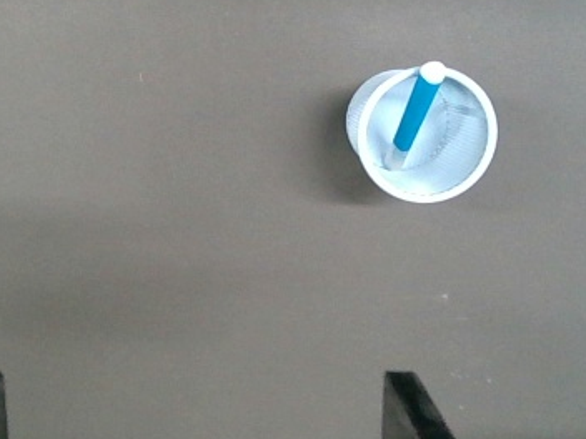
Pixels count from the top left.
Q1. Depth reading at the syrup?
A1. I can't see the syrup here.

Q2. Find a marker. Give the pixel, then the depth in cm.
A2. 413,115, 44.6 cm

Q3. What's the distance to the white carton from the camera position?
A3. I can't see the white carton here.

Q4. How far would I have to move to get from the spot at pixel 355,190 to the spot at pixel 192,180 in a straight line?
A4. 13.3 cm

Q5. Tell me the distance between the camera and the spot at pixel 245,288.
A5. Approximately 54.7 cm.

